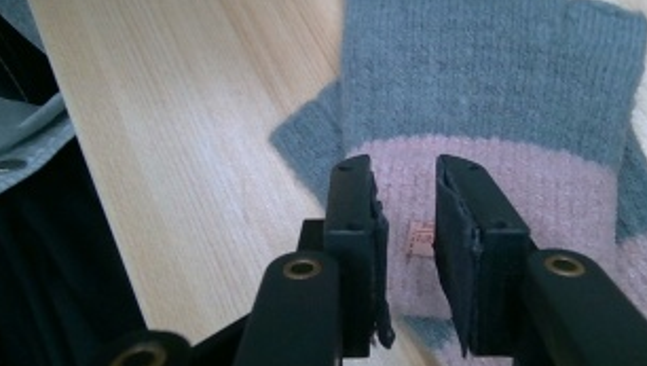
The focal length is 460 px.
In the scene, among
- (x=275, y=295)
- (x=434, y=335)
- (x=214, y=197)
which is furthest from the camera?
(x=214, y=197)

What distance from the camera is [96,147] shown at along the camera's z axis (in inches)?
8.04

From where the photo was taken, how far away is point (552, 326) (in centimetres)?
5.9

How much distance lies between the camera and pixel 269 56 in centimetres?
19.0

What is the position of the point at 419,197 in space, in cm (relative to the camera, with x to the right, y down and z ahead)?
(2.8, 0.4, 13.0)

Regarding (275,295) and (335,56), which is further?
(335,56)

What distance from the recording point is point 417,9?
162 millimetres

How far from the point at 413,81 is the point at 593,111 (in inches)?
2.35

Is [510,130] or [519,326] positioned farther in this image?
[510,130]

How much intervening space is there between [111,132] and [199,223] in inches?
2.36

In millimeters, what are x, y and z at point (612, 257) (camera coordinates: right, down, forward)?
(86, 22, 130)

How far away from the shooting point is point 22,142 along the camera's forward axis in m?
0.23

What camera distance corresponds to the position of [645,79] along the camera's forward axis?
15.0 centimetres

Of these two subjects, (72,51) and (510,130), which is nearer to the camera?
(510,130)

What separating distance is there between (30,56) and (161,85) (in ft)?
0.28

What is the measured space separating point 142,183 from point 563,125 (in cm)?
16.1

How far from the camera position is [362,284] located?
0.07 meters

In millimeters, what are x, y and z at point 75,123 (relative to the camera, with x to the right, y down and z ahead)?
(-108, -26, 210)

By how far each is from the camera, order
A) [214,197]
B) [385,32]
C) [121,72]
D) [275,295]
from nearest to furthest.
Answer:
[275,295]
[385,32]
[214,197]
[121,72]

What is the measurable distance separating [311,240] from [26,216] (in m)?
0.19

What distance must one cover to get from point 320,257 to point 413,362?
0.10 m

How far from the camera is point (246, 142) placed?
0.607ft

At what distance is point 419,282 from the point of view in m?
0.12
